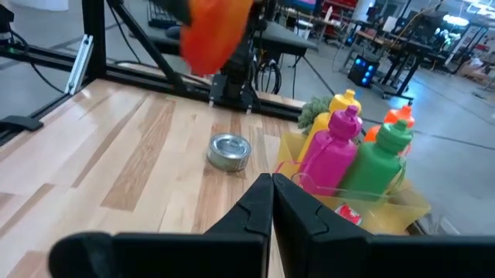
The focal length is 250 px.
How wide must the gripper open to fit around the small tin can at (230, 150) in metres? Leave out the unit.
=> 0.081
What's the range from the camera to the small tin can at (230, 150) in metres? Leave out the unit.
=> 0.490
